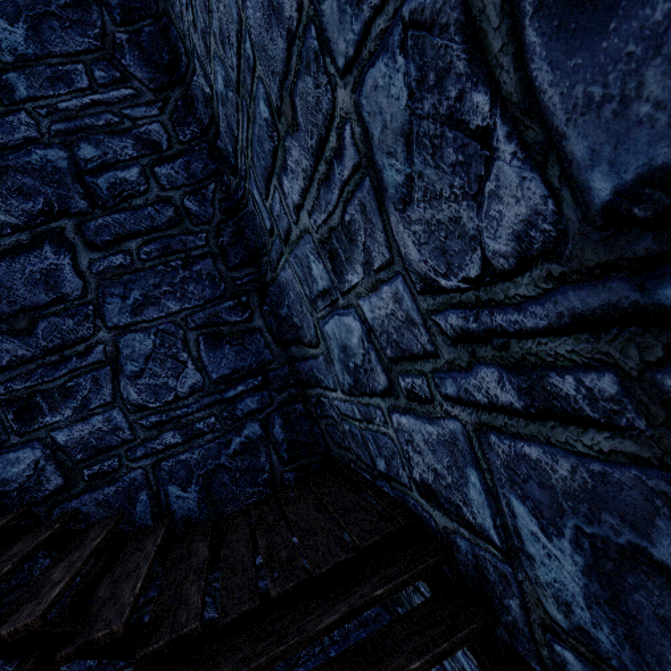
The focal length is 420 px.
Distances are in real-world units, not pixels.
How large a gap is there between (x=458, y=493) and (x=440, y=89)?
1.67 meters

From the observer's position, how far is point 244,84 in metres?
2.82

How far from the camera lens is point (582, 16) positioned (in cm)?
72

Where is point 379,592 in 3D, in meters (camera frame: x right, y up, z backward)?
(0.23, -1.32, -2.24)

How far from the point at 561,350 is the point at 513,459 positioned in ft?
1.78

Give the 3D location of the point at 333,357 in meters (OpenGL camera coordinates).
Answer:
(-0.01, -0.16, -3.26)

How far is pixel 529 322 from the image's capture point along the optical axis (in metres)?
1.13

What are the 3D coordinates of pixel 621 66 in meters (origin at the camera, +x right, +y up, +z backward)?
(0.48, 0.45, -0.70)

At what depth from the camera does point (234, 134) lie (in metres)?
3.70

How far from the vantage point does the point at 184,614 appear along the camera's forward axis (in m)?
2.49

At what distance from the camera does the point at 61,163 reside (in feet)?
14.0

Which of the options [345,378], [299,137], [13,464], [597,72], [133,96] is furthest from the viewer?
[133,96]

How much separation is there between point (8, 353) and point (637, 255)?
4.86 meters

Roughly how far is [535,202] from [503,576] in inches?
64.5

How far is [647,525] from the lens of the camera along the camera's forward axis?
1020 millimetres

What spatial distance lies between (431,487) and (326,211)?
1573mm

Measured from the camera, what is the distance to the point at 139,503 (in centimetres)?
414

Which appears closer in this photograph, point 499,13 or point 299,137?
point 499,13

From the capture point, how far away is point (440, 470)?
208 cm

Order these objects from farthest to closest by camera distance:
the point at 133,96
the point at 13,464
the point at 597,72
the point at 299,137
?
the point at 133,96
the point at 13,464
the point at 299,137
the point at 597,72

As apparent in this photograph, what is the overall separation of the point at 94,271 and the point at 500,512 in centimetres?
421

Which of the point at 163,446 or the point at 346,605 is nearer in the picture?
the point at 346,605
